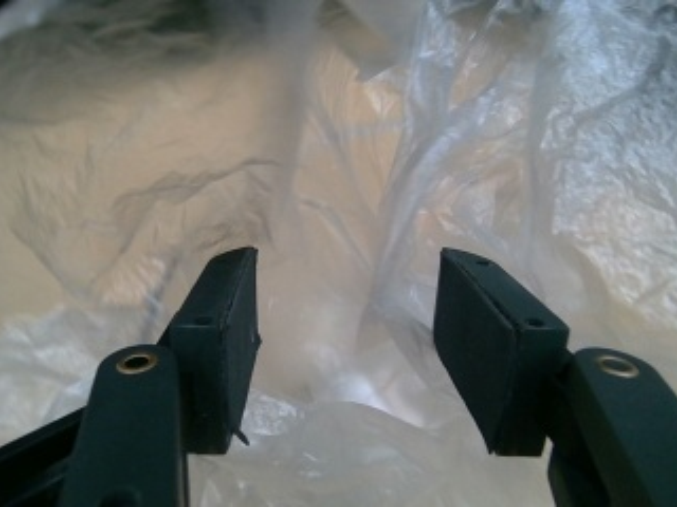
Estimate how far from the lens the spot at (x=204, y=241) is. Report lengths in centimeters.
20
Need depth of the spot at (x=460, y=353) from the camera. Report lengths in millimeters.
96
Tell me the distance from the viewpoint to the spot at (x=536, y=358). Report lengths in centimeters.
7
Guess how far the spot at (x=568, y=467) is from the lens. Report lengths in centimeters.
7
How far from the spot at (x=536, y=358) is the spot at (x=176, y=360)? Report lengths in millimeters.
57
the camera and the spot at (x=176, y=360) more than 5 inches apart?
No
